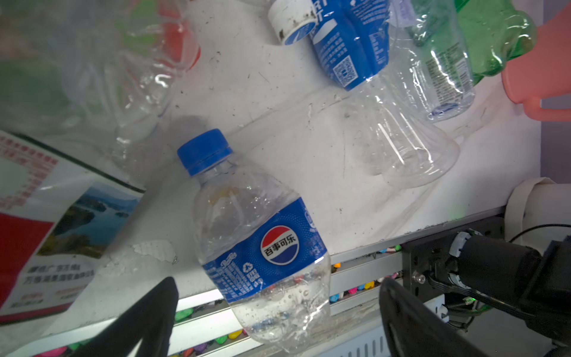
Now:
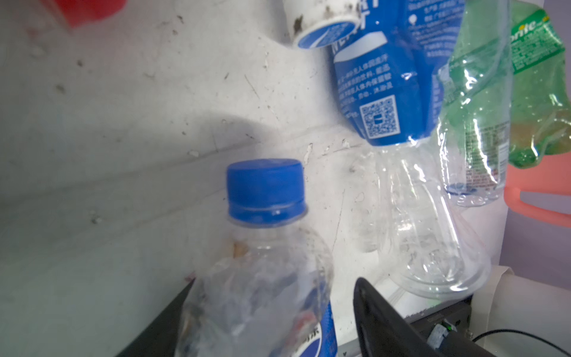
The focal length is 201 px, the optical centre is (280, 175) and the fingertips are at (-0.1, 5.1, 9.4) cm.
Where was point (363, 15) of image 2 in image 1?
[319, 13]
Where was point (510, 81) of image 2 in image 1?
[453, 11]
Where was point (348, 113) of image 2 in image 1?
[330, 75]
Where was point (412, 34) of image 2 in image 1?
[353, 13]
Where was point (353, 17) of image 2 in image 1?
[311, 20]
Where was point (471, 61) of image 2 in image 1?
[415, 8]
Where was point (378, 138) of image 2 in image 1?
[348, 85]
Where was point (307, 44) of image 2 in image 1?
[290, 42]
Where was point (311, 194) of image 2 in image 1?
[318, 138]
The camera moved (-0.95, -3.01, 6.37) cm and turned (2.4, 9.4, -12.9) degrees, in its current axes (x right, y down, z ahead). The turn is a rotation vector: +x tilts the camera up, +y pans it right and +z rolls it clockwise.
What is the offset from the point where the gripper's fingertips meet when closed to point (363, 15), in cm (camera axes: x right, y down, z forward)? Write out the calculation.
Match in image 1: (319, 13)
Lens distortion: small
Corrected for the turn = (319, 13) rotated by (-2.4, -9.4, 12.9) degrees = (317, 39)
Disparity in x = 317 - 363 = -46 px
Pixels from centre = 317 - 280 = 37 px
Depth = (focal length * move right - pixels from centre * move ahead) / disparity = (201 * (-0.95) - 37 * 6.37) / (-46) = (-190.95 - 235.69) / (-46) = -426.64 / (-46) = 9.3 cm
Right of the camera: about 3.9 cm
Down from the camera: about -6.9 cm
Offset = (right, down, depth) - fingertips = (3.9, -6.9, 9.3) - (-0.1, 5.1, 9.4) = (4.0, -12.0, -0.1) cm
Between the fingers? no
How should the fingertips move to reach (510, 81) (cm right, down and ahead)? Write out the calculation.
Match in image 1: (453, 11)
Lens distortion: small
Corrected for the turn = (453, 11) rotated by (-2.4, -9.4, 12.9) degrees = (424, 76)
Disparity in x = 424 - 510 = -86 px
Pixels from centre = 424 - 280 = 144 px
Depth = (focal length * move right - pixels from centre * move ahead) / disparity = (201 * (-0.95) - 144 * 6.37) / (-86) = (-190.95 - 917.28) / (-86) = -1108.23 / (-86) = 12.9 cm
Right of the camera: about 14.8 cm
Down from the camera: about -5.7 cm
Offset = (right, down, depth) - fingertips = (14.8, -5.7, 12.9) - (-0.1, 5.1, 9.4) = (14.9, -10.8, 3.5) cm
Between the fingers? no
